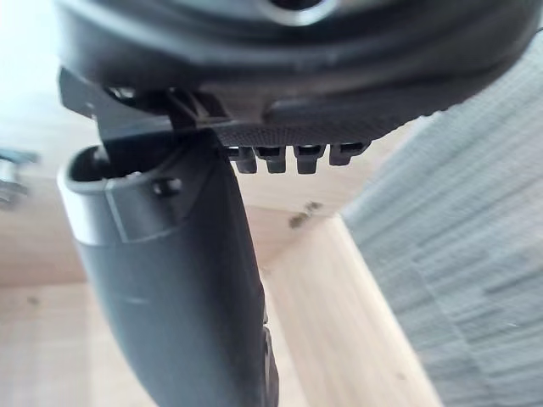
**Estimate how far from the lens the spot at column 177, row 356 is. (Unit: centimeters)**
6.3 cm

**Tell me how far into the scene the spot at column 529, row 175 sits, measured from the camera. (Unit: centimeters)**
53.3 cm

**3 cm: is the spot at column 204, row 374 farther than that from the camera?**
yes

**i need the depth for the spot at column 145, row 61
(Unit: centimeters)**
4.2 cm

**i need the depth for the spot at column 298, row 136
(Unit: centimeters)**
6.9 cm

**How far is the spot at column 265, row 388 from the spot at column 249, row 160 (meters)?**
0.092 m

